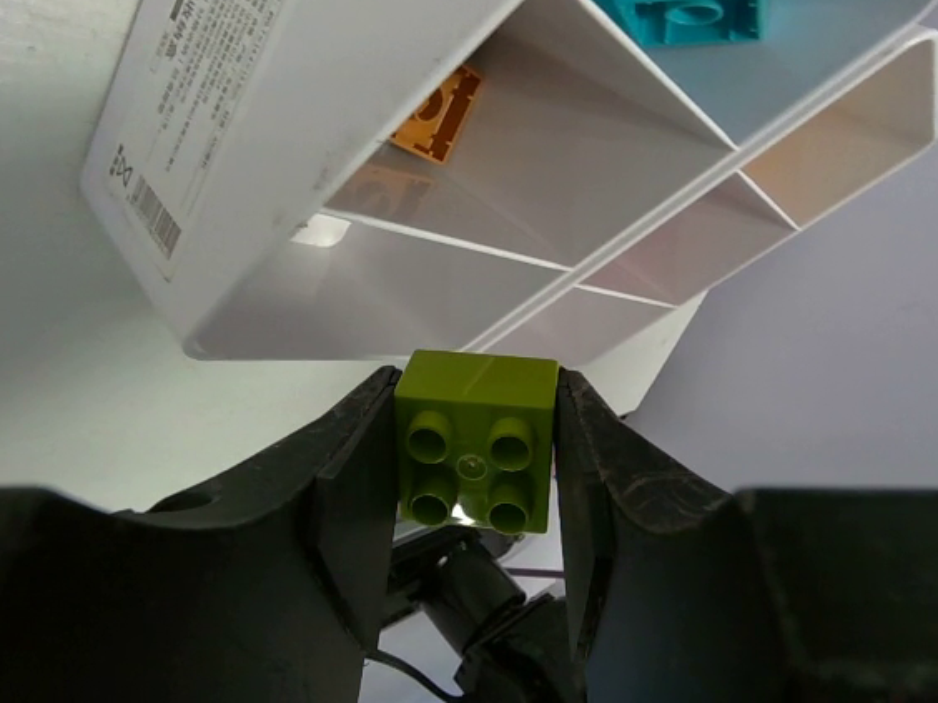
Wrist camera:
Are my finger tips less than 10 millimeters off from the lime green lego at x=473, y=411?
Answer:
No.
